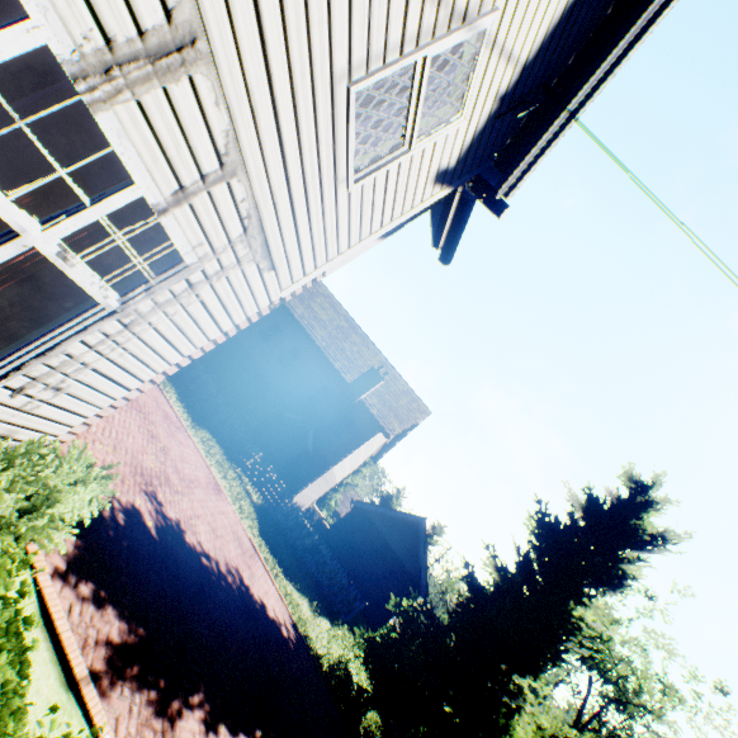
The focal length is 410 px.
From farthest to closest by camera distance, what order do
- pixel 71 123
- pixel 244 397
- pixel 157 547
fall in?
pixel 244 397 → pixel 157 547 → pixel 71 123

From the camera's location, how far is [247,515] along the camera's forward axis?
1504cm

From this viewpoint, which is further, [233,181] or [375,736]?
[375,736]

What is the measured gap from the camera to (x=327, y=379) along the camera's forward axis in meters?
23.3

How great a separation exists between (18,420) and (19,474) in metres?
0.52

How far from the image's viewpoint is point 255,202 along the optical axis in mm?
3471

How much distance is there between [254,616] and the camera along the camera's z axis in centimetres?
970

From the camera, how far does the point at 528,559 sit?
15483 mm

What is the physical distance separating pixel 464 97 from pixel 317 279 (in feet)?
9.92

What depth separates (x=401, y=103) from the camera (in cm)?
416

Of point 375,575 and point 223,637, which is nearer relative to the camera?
point 223,637

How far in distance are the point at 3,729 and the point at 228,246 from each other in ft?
13.1

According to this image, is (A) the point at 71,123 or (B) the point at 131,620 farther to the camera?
(A) the point at 71,123

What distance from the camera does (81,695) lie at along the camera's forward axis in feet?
12.6

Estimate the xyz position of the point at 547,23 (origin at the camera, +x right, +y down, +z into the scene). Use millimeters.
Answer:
(1753, -3406, 4187)

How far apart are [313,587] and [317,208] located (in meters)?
16.9

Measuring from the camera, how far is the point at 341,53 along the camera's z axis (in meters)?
2.94

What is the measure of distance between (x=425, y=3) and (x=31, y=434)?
16.5 ft

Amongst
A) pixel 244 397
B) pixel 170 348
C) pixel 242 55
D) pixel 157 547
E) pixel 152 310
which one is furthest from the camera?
pixel 244 397

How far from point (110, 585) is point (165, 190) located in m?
5.24

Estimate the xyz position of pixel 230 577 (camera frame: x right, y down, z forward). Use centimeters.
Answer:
(-342, 513, 968)

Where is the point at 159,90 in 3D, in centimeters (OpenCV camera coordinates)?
(-120, -158, 235)

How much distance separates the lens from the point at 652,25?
458cm
